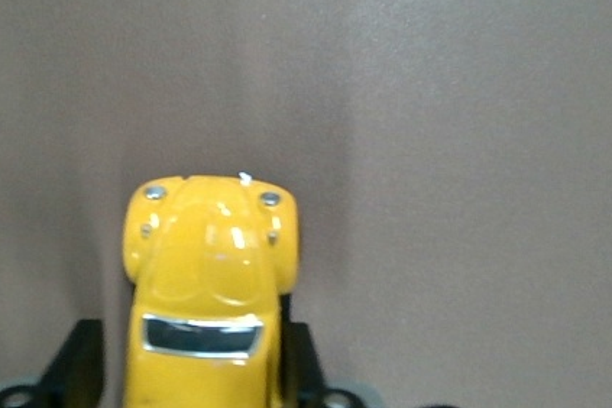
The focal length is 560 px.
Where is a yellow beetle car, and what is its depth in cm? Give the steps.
Position in the image: (209, 239)
Opposite edges: (129, 332), (280, 335)
Span in the image = sqrt((280 - 129)**2 + (335 - 332)**2) = 151 px
Physical span ~ 3.6 cm
Distance = focal length * physical span / span in the image = 560 * 3.6 / 151 = 13.4 cm
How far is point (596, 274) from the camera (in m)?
0.16
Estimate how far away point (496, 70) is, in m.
0.16
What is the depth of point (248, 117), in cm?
16.0
